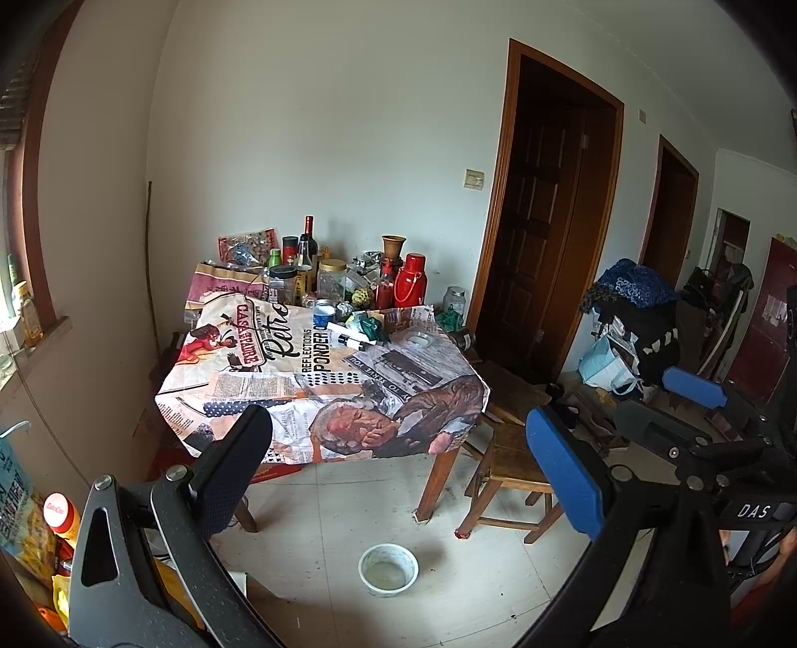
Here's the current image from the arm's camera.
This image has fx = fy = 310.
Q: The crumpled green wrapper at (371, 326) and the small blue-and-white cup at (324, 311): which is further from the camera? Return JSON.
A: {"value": "small blue-and-white cup"}
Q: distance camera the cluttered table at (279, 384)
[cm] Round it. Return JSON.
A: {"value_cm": 62}
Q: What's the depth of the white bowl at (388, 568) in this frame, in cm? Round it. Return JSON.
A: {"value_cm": 82}
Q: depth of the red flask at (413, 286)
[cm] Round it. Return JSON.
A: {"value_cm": 97}
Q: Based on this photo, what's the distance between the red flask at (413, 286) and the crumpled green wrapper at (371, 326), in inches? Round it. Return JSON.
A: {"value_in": 11}
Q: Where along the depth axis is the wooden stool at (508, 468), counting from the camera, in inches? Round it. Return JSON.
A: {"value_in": 31}
